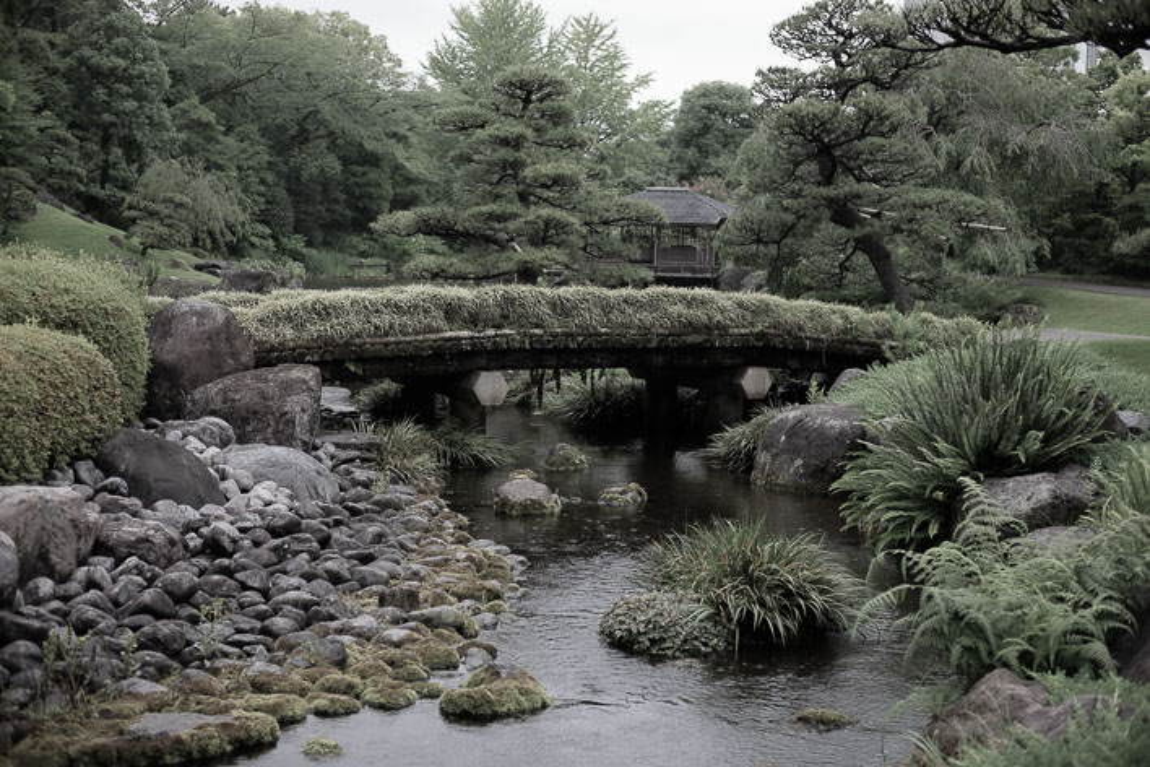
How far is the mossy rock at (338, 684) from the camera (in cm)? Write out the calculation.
Endpoints: (314, 683), (362, 689)
True size: about 30.2 cm
Size in pixels = sqrt((362 - 314)^2 + (689 - 683)^2) = 48 px
Focal length: about 1220 px
Depth = focal length * true size / size in pixels = 1220 * 30.2 / 48 = 767.6 cm
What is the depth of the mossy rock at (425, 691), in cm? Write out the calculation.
Endpoints: (411, 687), (444, 689)
True size: about 20.4 cm
Size in pixels = sqrt((444 - 411)^2 + (689 - 687)^2) = 33 px
Depth = focal length * true size / size in pixels = 1220 * 20.4 / 33 = 754.2 cm
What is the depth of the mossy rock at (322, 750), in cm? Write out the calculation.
Endpoints: (302, 752), (341, 747)
True size: about 21.4 cm
Size in pixels = sqrt((341 - 302)^2 + (752 - 747)^2) = 39 px
Depth = focal length * true size / size in pixels = 1220 * 21.4 / 39 = 669.4 cm
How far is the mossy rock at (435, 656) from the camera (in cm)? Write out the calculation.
Endpoints: (416, 654), (459, 654)
True size: about 29.0 cm
Size in pixels = 459 - 416 = 43 px
Depth = focal length * true size / size in pixels = 1220 * 29.0 / 43 = 822.8 cm
